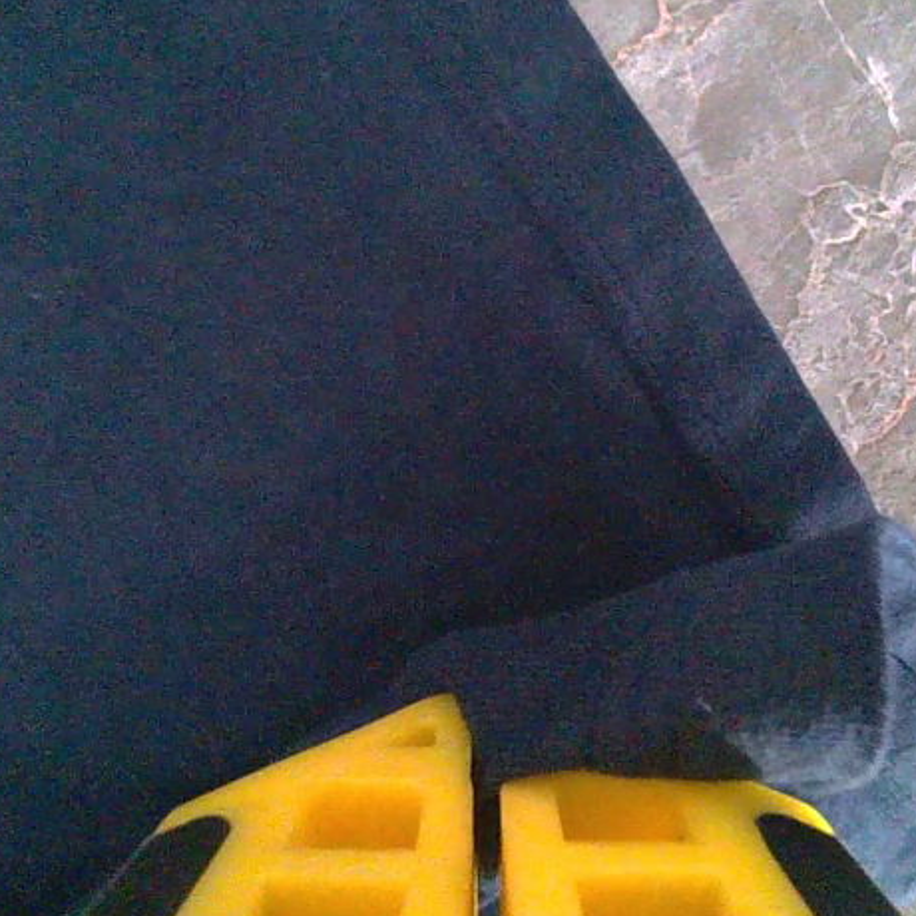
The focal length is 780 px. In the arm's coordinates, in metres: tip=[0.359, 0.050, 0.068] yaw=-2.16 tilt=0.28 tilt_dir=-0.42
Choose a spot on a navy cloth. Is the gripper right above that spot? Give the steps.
Navy cloth: pixel (315, 369)
Spot straight below the gripper: (505, 583)
Error right in the image ≈ -0.033 m
Error up in the image ≈ 0.039 m
Image right, in the arm's axes = (cos(yaw), sin(yaw)) = (cos(-2.16), sin(-2.16)) = (-0.556, -0.831)
Image up, in the arm's axes = (-sin(yaw), cos(yaw)) = (0.831, -0.556)
Move = error right · image right + error up · image up = -0.033 · (-0.556, -0.831) + 0.039 · (0.831, -0.556) = (0.051, 0.006) m
Goal = tip + move = (0.359, 0.050) + (0.051, 0.006) = (0.410, 0.056) m
Distance to move = √(0.051² + 0.006²) = 0.051 m
Lined up (within 0.02 m)? 0.051 ≥ 0.02, so no
